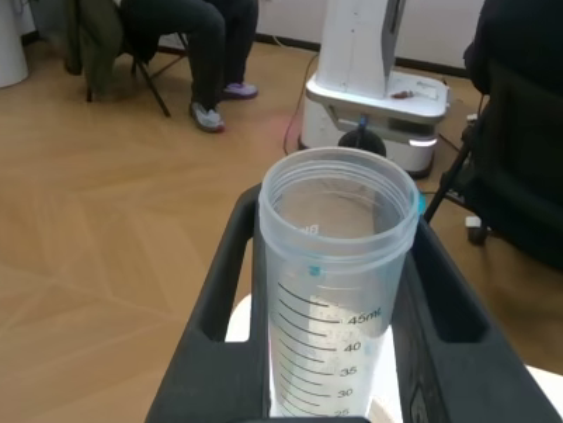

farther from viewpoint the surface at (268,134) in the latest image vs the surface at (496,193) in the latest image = the surface at (268,134) in the latest image
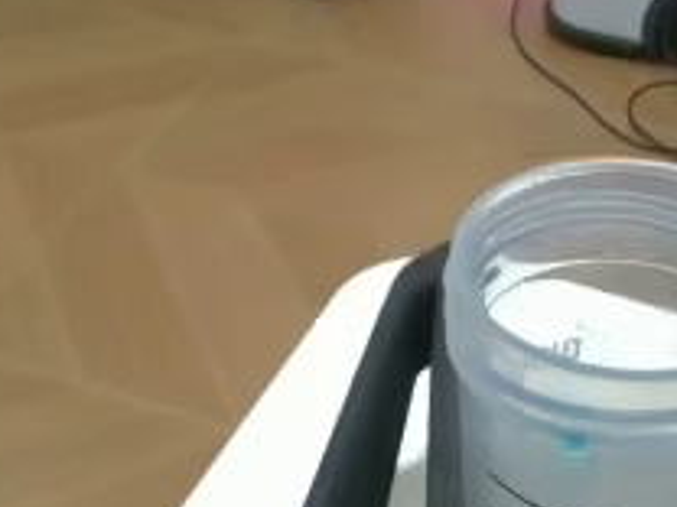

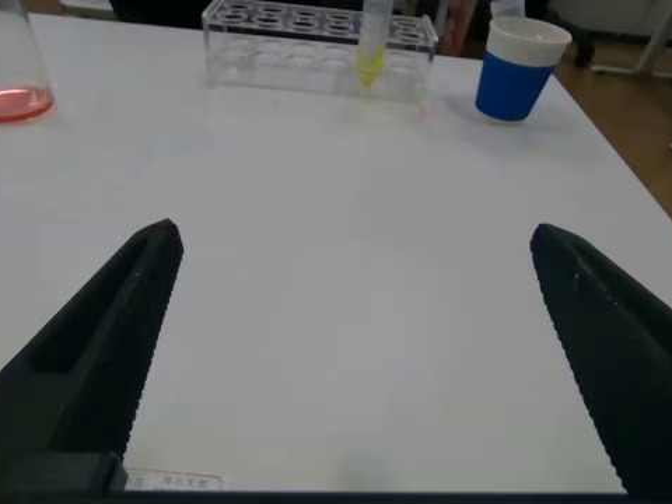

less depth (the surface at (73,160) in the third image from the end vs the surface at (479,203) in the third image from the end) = the surface at (479,203) in the third image from the end
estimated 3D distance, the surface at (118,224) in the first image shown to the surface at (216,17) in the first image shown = 0.93 m
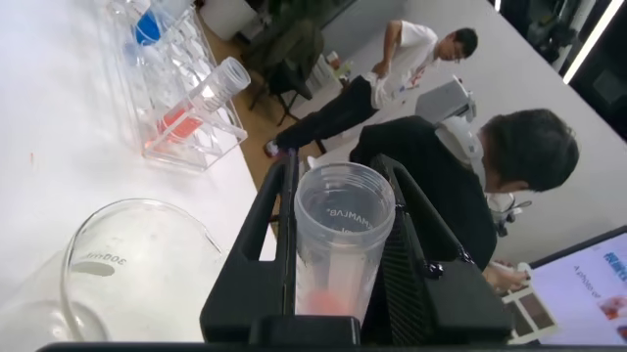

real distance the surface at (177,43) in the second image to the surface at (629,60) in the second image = 0.76 m
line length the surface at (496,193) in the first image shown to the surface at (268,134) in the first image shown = 1.27 m
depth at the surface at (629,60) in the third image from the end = 1.77 m
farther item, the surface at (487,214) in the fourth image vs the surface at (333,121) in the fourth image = the surface at (333,121) in the fourth image
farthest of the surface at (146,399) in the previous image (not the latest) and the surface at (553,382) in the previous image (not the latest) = the surface at (553,382) in the previous image (not the latest)
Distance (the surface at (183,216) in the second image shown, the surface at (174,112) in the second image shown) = 0.26 m
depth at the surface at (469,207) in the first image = 1.05 m
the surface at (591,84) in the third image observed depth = 2.56 m
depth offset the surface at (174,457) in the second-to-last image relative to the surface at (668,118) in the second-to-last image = -2.13 m
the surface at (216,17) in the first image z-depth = 1.84 m
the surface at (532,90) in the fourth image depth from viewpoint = 2.67 m
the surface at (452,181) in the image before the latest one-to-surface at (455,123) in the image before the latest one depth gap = 0.08 m
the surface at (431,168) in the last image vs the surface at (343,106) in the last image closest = the surface at (431,168) in the last image
